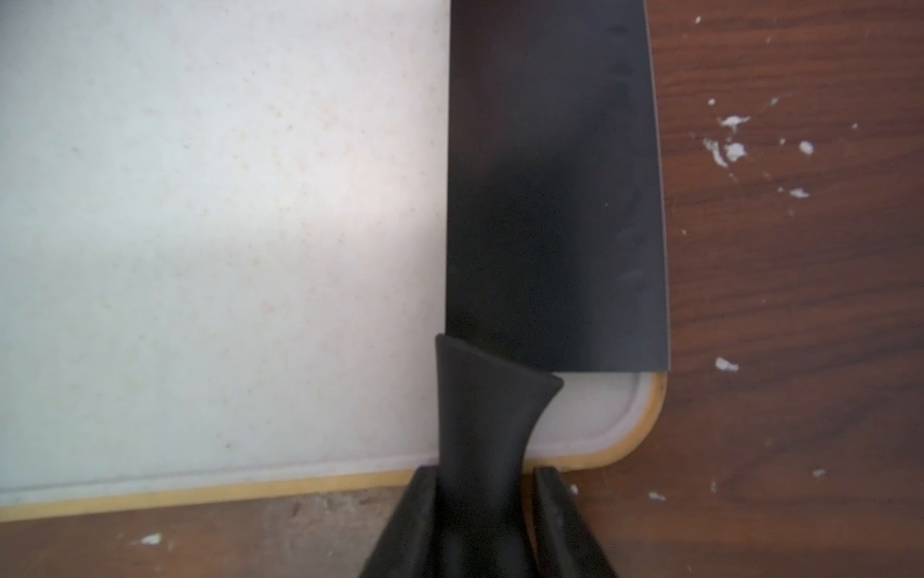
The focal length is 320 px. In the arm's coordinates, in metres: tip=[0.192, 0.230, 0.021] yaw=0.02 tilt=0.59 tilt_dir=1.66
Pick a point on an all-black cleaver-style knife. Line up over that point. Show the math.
All-black cleaver-style knife: pixel (556, 278)
Where the gripper would land: (471, 474)
Error right in the picture ≈ 0.026 m
Error up in the picture ≈ 0.054 m
Picture right, in the arm's axes = (cos(yaw), sin(yaw)) = (cos(0.02), sin(0.02)) = (1.000, 0.020)
Picture up, in the arm's axes = (-sin(yaw), cos(yaw)) = (-0.020, 1.000)
Move = error right × picture right + error up × picture up = 0.026 × (1.000, 0.020) + 0.054 × (-0.020, 1.000) = (0.025, 0.055) m
New position = tip + move = (0.192, 0.230) + (0.025, 0.055) = (0.217, 0.285) m
Distance to move = √(0.025² + 0.055²) = 0.060 m
Lined up already (within 0.02 m)? 0.060 ≥ 0.02, so no
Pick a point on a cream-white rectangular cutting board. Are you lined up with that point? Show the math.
Cream-white rectangular cutting board: pixel (223, 141)
Where the gripper would land: (471, 474)
Error right in the picture ≈ -0.087 m
Error up in the picture ≈ 0.101 m
Picture right, in the arm's axes = (cos(yaw), sin(yaw)) = (cos(0.02), sin(0.02)) = (1.000, 0.020)
Picture up, in the arm's axes = (-sin(yaw), cos(yaw)) = (-0.020, 1.000)
Move = error right × picture right + error up × picture up = -0.087 × (1.000, 0.020) + 0.101 × (-0.020, 1.000) = (-0.089, 0.099) m
New position = tip + move = (0.192, 0.230) + (-0.089, 0.099) = (0.103, 0.329) m
Distance to move = √((-0.089)² + 0.099²) = 0.133 m
Lined up (within 0.02 m)? 0.133 ≥ 0.02, so no
